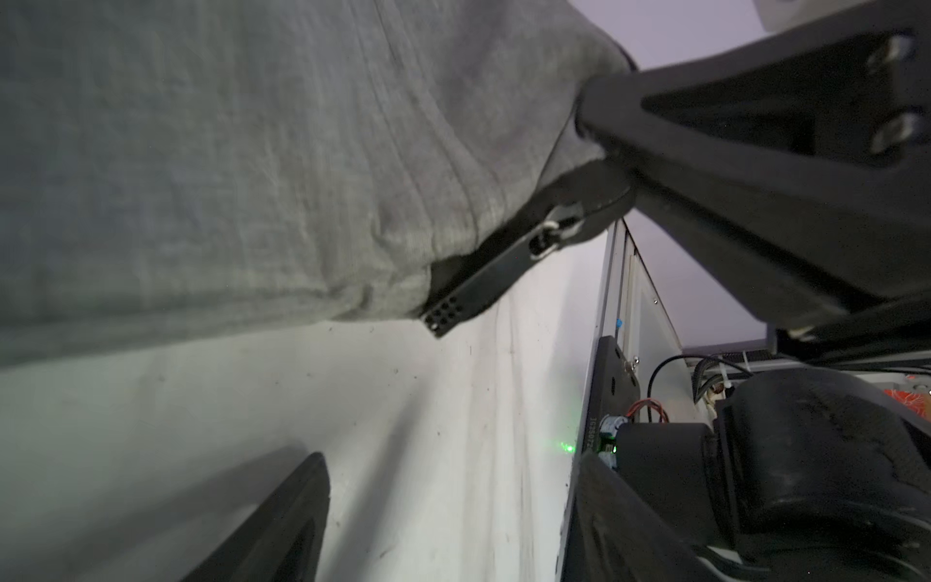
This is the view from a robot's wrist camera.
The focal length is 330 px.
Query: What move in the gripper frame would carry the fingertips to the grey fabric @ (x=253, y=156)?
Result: 46 millimeters left, 80 millimeters up, 14 millimeters forward
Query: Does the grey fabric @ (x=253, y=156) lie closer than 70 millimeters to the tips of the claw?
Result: No
